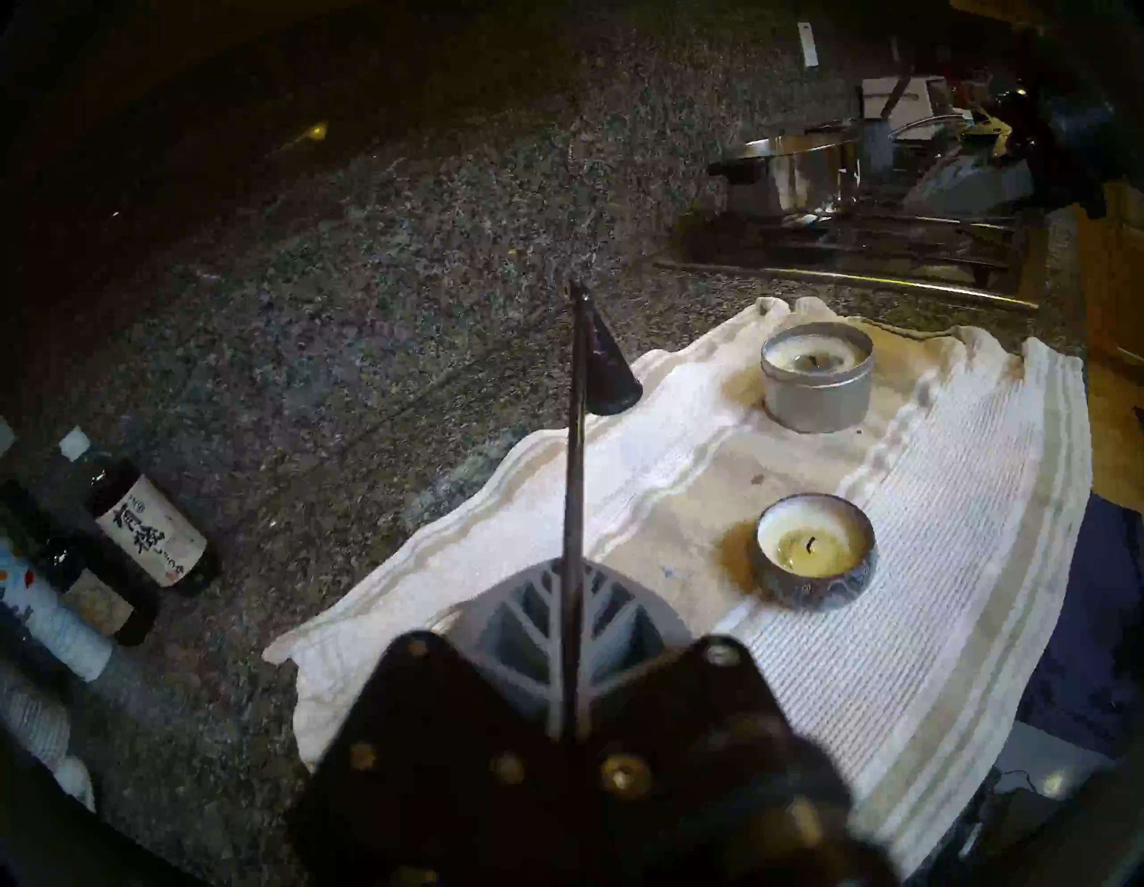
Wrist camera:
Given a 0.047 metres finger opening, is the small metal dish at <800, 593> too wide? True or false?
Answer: True.
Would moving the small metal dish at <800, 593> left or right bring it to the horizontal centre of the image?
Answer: Left.
